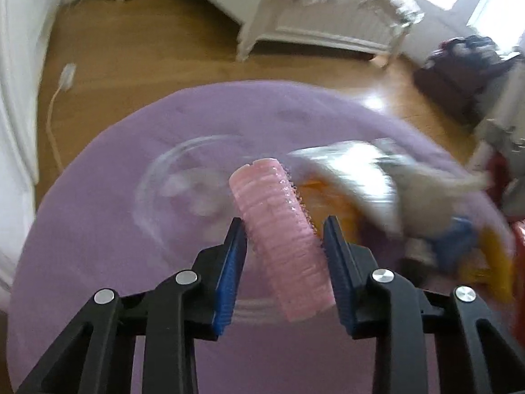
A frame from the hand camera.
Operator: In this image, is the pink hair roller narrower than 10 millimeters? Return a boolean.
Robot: false
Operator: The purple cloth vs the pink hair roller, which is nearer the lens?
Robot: pink hair roller
